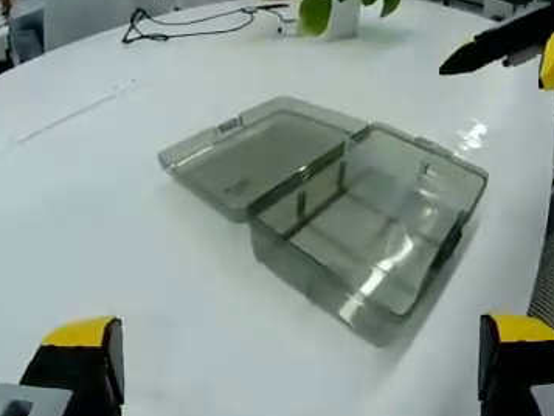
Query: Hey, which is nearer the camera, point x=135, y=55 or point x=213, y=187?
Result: point x=213, y=187
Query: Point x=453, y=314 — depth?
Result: about 0.190m
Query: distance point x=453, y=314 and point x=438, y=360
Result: about 0.037m
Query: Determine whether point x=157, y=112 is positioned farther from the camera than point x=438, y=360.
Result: yes
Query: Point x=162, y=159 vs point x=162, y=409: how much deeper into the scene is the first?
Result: about 0.116m
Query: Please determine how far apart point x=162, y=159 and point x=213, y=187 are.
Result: about 0.060m
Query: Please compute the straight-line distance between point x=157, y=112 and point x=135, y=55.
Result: about 0.322m
